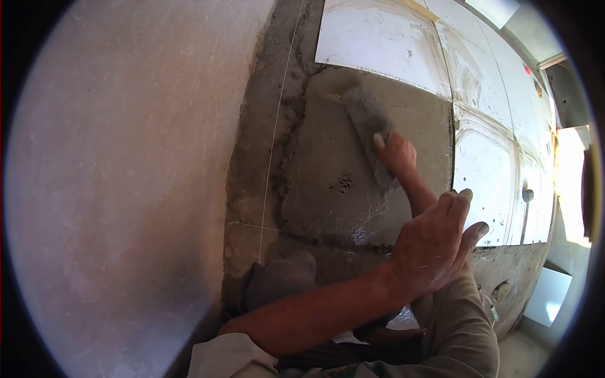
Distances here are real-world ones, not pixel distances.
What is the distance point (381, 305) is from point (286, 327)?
101 mm

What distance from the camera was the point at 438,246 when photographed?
0.152 metres

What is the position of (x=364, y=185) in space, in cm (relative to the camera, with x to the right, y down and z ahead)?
(16.7, -2.1, 50.3)

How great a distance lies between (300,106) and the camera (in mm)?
534

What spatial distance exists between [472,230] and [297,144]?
1.475 ft

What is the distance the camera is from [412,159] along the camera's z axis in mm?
364

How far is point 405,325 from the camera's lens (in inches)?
22.33

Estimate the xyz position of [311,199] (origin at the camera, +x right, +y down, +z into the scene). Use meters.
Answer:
(0.024, 0.016, 0.510)

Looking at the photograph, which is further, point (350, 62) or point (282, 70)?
point (282, 70)

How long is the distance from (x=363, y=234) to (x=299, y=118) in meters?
0.375

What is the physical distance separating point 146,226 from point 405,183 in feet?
1.497

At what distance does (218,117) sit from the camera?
391mm

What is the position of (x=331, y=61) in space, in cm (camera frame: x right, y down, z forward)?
(8.8, -39.7, 48.1)

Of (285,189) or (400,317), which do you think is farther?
(400,317)

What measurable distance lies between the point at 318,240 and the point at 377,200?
7.77 inches

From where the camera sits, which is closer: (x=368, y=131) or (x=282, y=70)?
(x=368, y=131)

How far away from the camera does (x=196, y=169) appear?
345 mm

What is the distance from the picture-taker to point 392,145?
0.374 m

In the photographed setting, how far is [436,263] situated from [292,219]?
0.402 metres

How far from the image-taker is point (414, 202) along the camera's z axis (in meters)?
0.332

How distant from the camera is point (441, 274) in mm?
144
